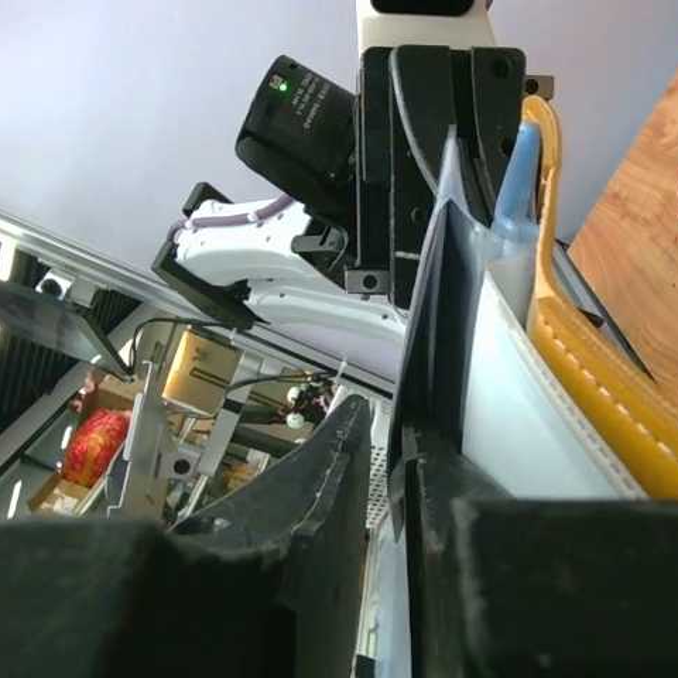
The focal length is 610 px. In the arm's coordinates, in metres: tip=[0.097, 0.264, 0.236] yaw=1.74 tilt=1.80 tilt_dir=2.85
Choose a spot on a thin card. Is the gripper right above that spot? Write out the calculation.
Thin card: pixel (434, 339)
Where the gripper would land: right of the image
Error right in the image ≈ 0.021 m (measured parallel to the ground, though from here the point appears left of the landing spot)
Error up in the image ≈ 0.003 m
Image right, in the arm's axes = (cos(yaw), sin(yaw)) = (cos(1.74), sin(1.74)) = (-0.168, 0.986)
Image up, in the arm's axes = (-sin(yaw), cos(yaw)) = (-0.986, -0.168)
Move = error right × image right + error up × image up = 0.021 × (-0.168, 0.986) + 0.003 × (-0.986, -0.168) = (-0.006, 0.020) m
Target = tip + move = (0.097, 0.264) + (-0.006, 0.020) = (0.091, 0.284) m
Distance to move = √((-0.006)² + 0.020²) = 0.021 m
Lined up (within 0.02 m)? 0.021 ≥ 0.02, so no
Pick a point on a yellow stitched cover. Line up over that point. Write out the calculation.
Yellow stitched cover: pixel (608, 380)
Where the gripper would land: right of the image
Error right in the image ≈ 0.043 m (measured parallel to the ground, though from here the point appears left of the landing spot)
Error up in the image ≈ -0.045 m
Image right, in the arm's axes = (cos(yaw), sin(yaw)) = (cos(1.74), sin(1.74)) = (-0.168, 0.986)
Image up, in the arm's axes = (-sin(yaw), cos(yaw)) = (-0.986, -0.168)
Move = error right × image right + error up × image up = 0.043 × (-0.168, 0.986) + (-0.045) × (-0.986, -0.168) = (0.037, 0.050) m
Target = tip + move = (0.097, 0.264) + (0.037, 0.050) = (0.134, 0.314) m
Distance to move = √(0.037² + 0.050²) = 0.062 m
Lined up to begin with (within 0.02 m)? 0.062 ≥ 0.02, so no
